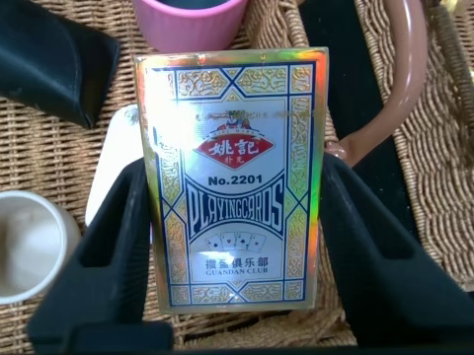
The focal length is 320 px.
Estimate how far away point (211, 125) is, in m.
0.10
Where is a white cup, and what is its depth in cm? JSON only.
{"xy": [1, 245], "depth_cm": 18.7}
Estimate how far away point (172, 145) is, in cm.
10.8
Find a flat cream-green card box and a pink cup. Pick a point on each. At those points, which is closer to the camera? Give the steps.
Flat cream-green card box: pixel (231, 99), depth ≈ 10.3 cm
Pink cup: pixel (187, 20), depth ≈ 19.6 cm
Comparison: 10.3 < 19.6
Closer: flat cream-green card box
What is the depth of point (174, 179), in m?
0.11
